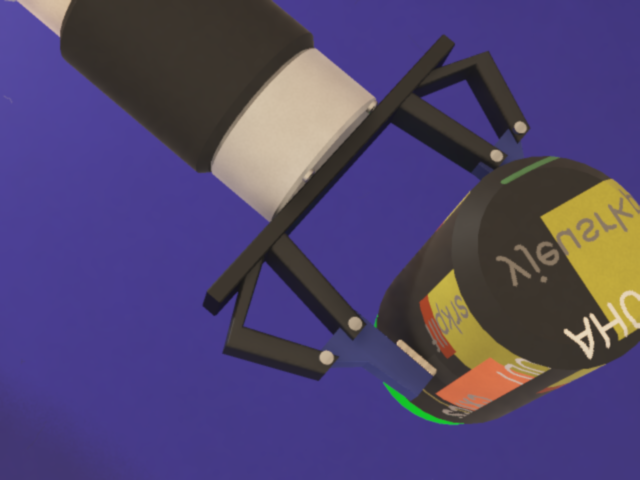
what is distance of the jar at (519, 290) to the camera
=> 322 millimetres.
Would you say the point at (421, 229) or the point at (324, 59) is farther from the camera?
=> The point at (421, 229).
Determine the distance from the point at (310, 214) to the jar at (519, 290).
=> 438 millimetres.
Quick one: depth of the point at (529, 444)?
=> 733 millimetres.
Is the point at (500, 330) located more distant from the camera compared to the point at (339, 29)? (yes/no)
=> No.
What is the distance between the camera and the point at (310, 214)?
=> 754 millimetres.
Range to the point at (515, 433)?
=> 734 millimetres.
